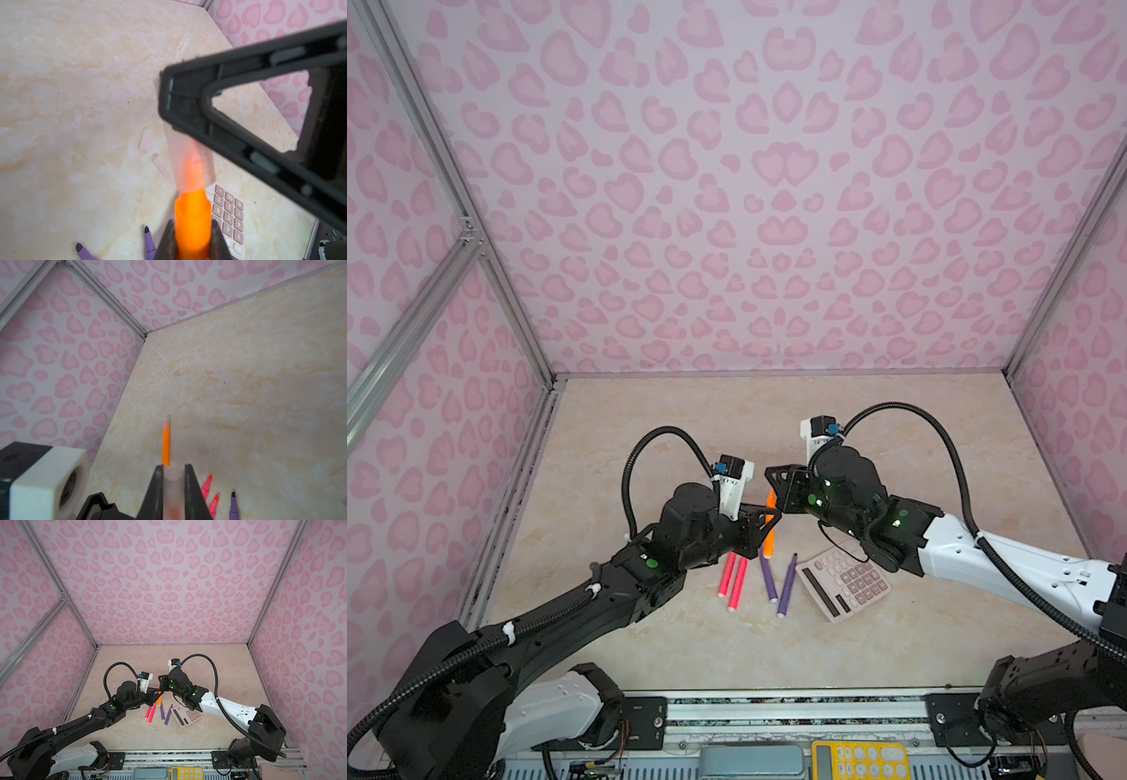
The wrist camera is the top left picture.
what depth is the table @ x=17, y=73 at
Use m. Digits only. 0.268
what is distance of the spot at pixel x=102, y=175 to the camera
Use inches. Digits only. 10.1
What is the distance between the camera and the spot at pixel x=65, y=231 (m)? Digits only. 0.213
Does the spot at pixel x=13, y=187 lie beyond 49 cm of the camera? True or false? false
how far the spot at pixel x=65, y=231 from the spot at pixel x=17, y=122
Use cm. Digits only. 13.3
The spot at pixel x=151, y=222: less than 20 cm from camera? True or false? false
